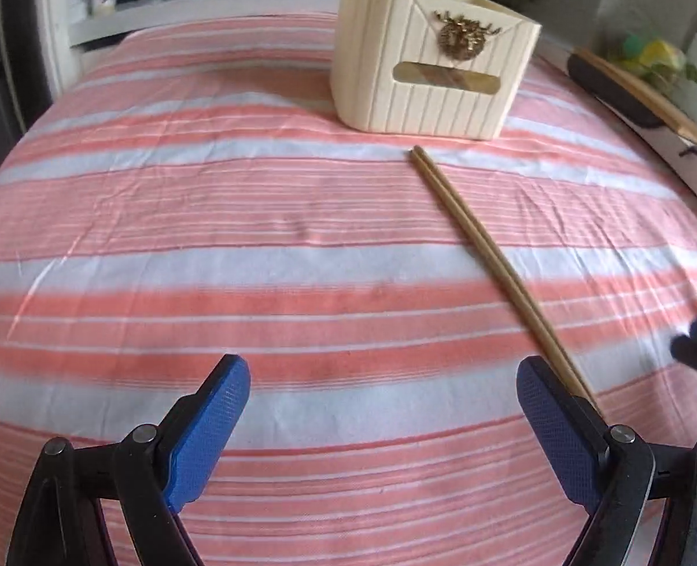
What is the distance between the cream holder at [430, 63] and the striped cloth at [210, 226], measured point to point?
A: 7.8 inches
B: 12.5 inches
C: 4.9 inches
D: 19.9 inches
=> A
What distance separates the spot at [261, 312] from the camera?
A: 9.5 inches
B: 6.6 inches
=> B
distance from camera to the cream holder at [430, 63]?
A: 27.3 inches
B: 47.5 inches
C: 9.0 inches
D: 15.7 inches
=> C
Work out how far the spot at [375, 150] is from the spot at [637, 396].
A: 4.8 inches
B: 42.5 inches
C: 20.6 inches
D: 9.9 inches
=> D
How far does the striped cloth at [210, 226] lie from the point of view of this shot?
A: 7.8 inches
B: 3.7 inches
C: 5.3 inches
D: 11.3 inches
=> A
How far away from the viewer does the spot at [375, 150] sit?
A: 10.3 inches
B: 26.7 inches
C: 43.0 inches
D: 16.6 inches
=> A
